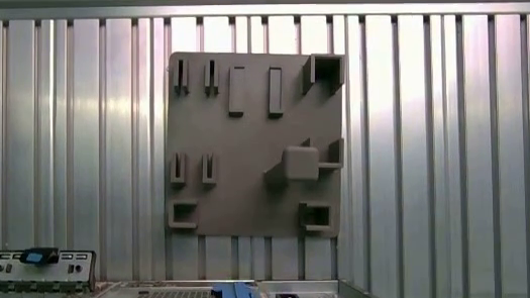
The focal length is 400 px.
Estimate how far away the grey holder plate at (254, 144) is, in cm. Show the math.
Real size: about 21.4 cm
Edges: (254, 235), (256, 55)
Size in pixels = sqrt((256 - 254)^2 + (235 - 55)^2) = 180 px
Distance = focal length * real size / size in pixels = 400 * 21.4 / 180 = 47.6 cm
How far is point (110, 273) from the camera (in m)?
0.476
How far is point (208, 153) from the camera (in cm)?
47.1
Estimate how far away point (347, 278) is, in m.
0.479
